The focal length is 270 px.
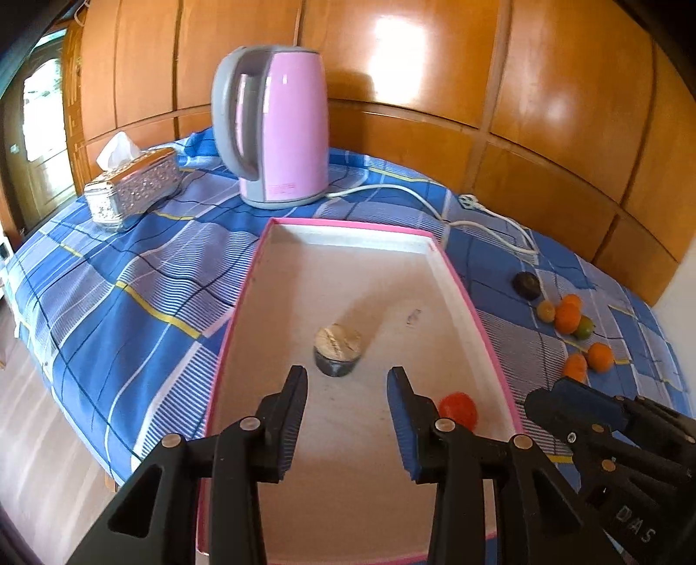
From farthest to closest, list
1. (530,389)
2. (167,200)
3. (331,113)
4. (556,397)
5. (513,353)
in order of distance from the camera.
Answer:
(331,113) > (167,200) > (513,353) > (530,389) > (556,397)

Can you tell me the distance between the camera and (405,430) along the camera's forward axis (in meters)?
0.08

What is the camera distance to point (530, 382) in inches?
7.69

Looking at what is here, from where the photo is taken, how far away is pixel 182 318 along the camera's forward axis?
0.19 m

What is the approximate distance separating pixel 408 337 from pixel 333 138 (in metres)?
0.45

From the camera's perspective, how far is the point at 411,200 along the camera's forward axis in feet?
1.39

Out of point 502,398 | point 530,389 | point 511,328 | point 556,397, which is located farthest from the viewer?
point 511,328

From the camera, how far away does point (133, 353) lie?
16.4 centimetres

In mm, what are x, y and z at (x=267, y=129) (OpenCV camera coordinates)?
(-97, -216, 272)

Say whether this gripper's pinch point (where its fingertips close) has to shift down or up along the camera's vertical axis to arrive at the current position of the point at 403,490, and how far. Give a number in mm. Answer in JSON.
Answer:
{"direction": "down", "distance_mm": 76}

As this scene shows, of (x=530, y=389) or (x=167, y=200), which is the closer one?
(x=530, y=389)

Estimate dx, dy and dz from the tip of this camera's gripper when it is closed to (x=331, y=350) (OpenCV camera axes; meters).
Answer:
(-0.009, -0.005, 0.037)

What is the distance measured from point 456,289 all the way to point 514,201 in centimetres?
37.2

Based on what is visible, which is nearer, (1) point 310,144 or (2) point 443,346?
(2) point 443,346

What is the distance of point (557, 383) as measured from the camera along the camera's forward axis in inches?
4.77

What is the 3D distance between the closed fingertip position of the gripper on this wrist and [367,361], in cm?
6.4

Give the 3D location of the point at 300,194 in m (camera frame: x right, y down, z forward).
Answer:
(-0.063, -0.152, 0.351)

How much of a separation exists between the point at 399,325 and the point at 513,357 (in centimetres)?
12.0

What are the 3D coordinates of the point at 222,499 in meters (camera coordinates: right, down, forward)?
(-0.028, 0.045, 0.044)

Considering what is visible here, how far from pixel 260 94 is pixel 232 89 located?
4.9 centimetres

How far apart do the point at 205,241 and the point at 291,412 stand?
0.27m

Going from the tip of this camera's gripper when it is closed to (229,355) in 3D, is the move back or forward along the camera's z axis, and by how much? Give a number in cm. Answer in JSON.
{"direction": "forward", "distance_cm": 2.6}

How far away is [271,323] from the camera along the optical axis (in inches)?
8.04

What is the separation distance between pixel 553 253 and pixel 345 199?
401mm

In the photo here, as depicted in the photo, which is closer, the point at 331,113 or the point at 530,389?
the point at 530,389

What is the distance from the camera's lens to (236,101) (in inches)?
8.39

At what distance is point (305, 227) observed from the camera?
0.28 meters
